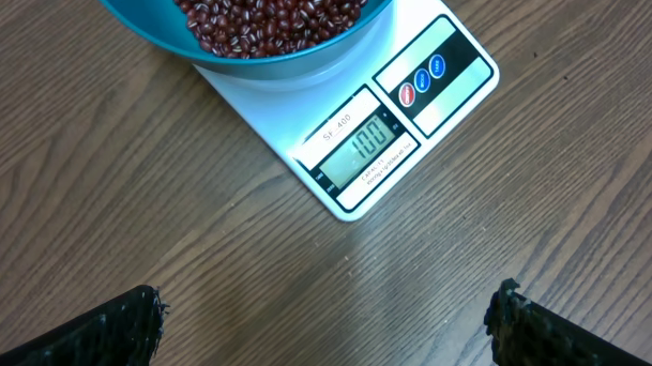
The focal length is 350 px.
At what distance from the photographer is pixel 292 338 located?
233 millimetres

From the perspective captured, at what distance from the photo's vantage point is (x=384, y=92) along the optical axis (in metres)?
0.228

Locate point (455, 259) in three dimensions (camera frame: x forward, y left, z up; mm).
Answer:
(238, -89, -53)

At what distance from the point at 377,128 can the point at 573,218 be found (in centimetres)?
15.4

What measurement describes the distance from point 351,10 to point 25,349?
207mm

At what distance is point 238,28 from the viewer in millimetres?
206

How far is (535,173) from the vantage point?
24.4 centimetres

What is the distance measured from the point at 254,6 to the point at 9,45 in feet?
0.638

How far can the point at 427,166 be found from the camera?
0.244 m

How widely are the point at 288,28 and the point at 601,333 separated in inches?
11.32

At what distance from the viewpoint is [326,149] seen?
0.742 ft

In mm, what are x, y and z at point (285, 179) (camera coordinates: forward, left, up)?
(244, 28, 3)

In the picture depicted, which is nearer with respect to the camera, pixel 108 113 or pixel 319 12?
pixel 319 12

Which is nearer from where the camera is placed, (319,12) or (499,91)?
(319,12)

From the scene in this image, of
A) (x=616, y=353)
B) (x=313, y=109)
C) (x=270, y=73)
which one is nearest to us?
(x=616, y=353)

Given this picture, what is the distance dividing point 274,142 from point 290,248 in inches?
2.87

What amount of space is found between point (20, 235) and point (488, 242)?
0.325 m

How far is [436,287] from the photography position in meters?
0.237

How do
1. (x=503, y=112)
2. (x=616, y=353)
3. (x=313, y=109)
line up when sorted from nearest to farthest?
(x=616, y=353) → (x=313, y=109) → (x=503, y=112)

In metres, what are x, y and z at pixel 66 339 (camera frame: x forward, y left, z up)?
(0.065, 0.049, -0.029)

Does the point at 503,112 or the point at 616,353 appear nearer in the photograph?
the point at 616,353

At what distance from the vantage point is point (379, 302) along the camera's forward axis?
0.773 feet

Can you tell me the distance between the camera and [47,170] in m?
0.245
